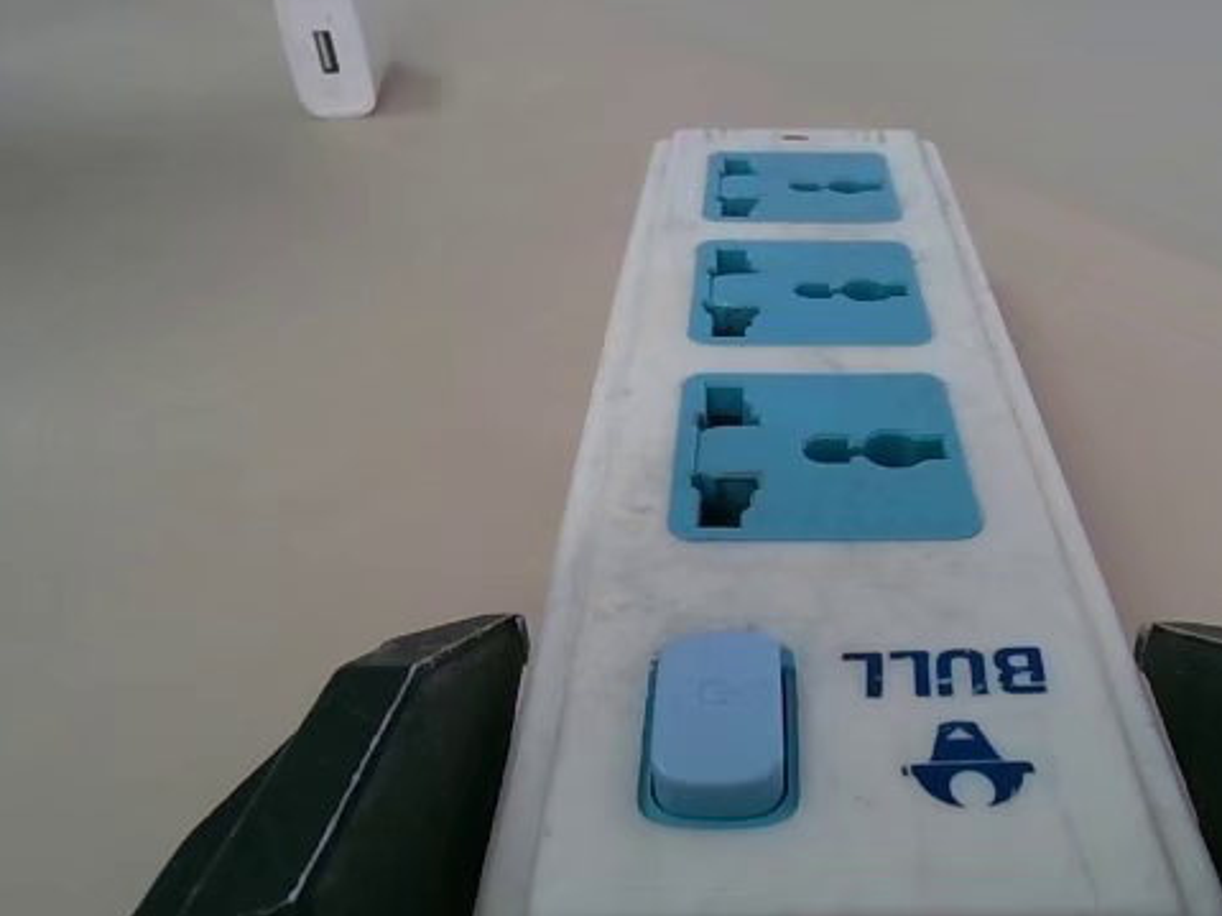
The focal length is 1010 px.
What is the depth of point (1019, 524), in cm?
10.0
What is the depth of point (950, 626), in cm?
8.9
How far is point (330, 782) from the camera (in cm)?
6.6
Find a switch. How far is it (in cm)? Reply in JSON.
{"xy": [720, 731], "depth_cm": 7.7}
